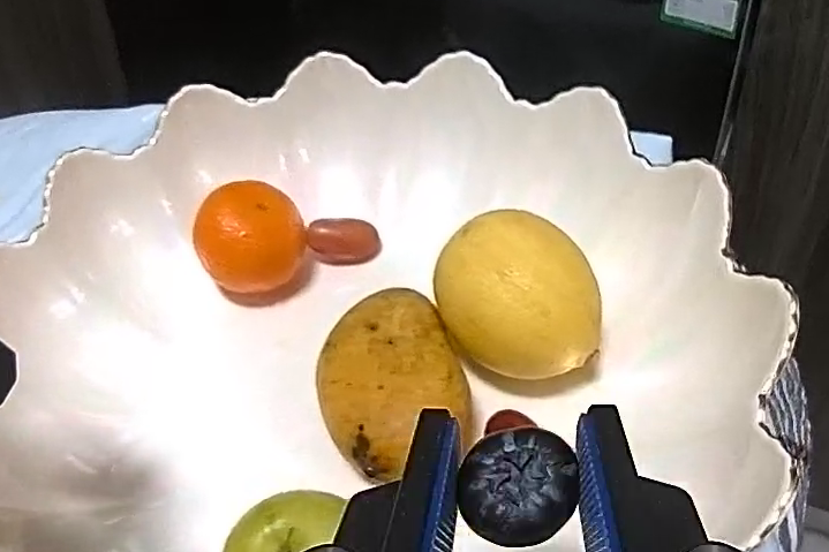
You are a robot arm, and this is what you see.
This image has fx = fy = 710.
distance camera the white scalloped bowl
a. 46.9 cm
b. 23.9 cm
Answer: b.
distance camera the green apple
a. 35.2 cm
b. 159.3 cm
c. 16.5 cm
d. 74.9 cm
Answer: c.
distance camera the lemon at <514, 287>
a. 22.3 cm
b. 46.1 cm
Answer: a.
distance camera the blueberry
a. 11.0 cm
b. 16.7 cm
Answer: a.
Determine the physical width of the lemon at <514, 287>.
a. 3.2 cm
b. 5.1 cm
c. 8.2 cm
d. 2.0 cm
Answer: b.
